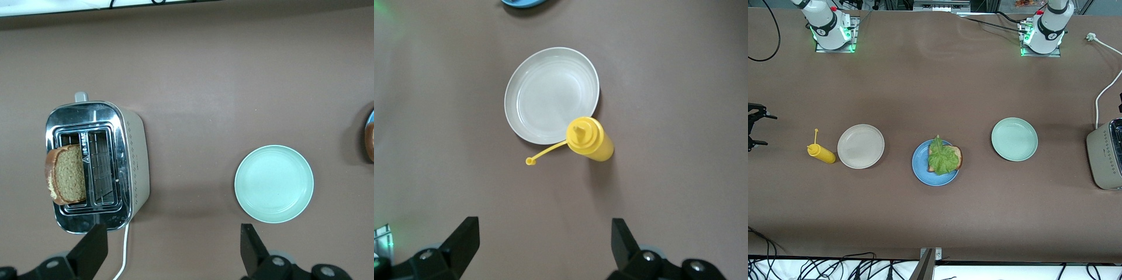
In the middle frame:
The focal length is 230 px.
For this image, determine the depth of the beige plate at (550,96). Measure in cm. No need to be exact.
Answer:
46 centimetres
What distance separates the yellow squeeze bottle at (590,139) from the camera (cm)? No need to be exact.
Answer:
26 centimetres
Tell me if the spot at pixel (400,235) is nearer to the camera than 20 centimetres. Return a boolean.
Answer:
False
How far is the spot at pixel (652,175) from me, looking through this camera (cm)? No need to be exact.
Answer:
37 centimetres
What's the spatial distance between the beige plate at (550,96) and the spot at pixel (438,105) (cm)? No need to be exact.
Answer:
31 centimetres
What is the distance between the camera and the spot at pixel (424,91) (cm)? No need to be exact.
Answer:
60 centimetres
